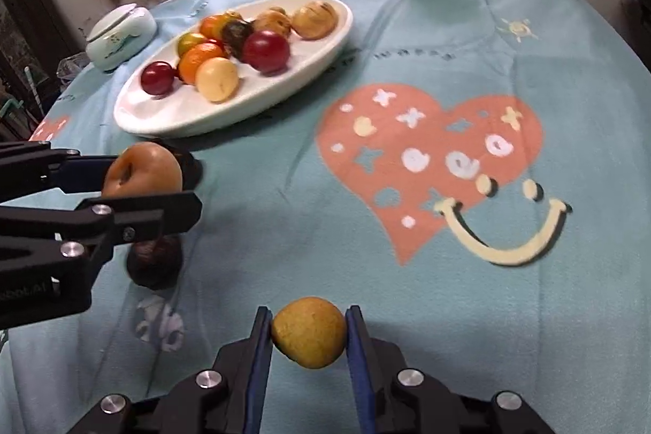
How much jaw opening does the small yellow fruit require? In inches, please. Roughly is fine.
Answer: 1 inch
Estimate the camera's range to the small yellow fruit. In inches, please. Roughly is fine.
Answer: 4 inches
